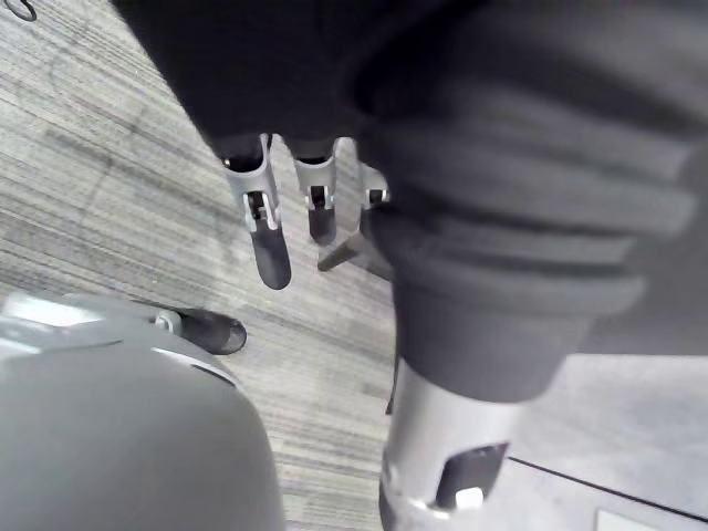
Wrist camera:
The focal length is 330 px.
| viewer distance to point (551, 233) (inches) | 2.5 |
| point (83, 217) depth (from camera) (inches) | 19.4 |
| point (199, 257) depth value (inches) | 22.1 |
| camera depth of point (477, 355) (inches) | 3.0 |
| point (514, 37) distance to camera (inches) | 1.9 |
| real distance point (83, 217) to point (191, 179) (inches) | 6.4 |
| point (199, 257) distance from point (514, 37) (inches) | 23.3 |
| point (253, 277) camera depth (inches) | 23.6 |
